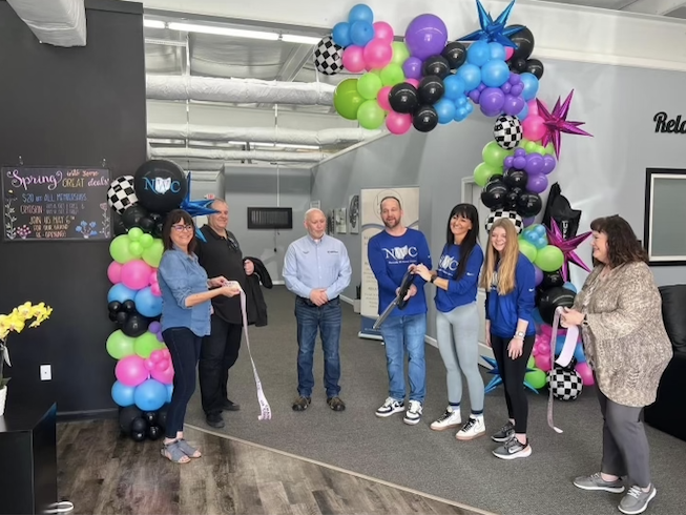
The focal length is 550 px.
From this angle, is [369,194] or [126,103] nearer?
[126,103]

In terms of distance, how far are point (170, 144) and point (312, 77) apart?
5.24m

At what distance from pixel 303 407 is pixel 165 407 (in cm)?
102

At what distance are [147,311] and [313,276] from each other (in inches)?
45.9

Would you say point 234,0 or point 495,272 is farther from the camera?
point 234,0

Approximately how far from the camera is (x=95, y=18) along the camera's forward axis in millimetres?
3866

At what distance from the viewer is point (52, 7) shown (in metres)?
3.07

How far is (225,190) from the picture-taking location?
1263 centimetres

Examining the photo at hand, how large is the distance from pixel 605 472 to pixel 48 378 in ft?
12.0

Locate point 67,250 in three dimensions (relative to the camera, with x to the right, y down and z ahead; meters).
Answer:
(-1.96, -0.05, 3.92)

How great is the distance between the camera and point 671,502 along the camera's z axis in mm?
2861

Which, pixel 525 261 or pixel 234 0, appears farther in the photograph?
pixel 234 0

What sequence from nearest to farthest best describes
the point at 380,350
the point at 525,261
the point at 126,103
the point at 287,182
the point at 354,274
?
the point at 525,261 → the point at 126,103 → the point at 380,350 → the point at 354,274 → the point at 287,182

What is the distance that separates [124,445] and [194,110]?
25.7 ft

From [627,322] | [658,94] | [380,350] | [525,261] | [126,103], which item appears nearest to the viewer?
[627,322]

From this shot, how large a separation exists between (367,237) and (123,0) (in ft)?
13.4

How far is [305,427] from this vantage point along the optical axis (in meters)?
3.89

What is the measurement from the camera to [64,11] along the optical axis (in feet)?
10.3

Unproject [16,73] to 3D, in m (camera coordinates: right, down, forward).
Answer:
(-2.25, -1.27, 3.80)

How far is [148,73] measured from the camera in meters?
7.97

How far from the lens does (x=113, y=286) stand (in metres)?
3.71

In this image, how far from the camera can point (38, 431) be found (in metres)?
2.42

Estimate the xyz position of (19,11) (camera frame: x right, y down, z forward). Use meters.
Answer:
(-1.82, -1.39, 3.10)
